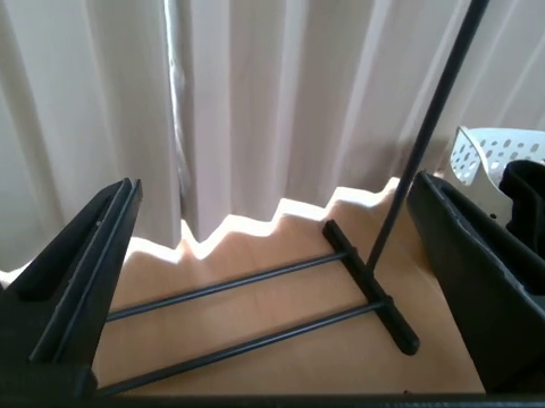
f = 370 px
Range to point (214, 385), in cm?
75.5
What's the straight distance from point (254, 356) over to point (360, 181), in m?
0.643
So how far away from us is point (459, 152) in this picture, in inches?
34.9
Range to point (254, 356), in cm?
81.3
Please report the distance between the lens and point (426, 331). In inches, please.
35.5
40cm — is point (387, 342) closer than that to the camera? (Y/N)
N.
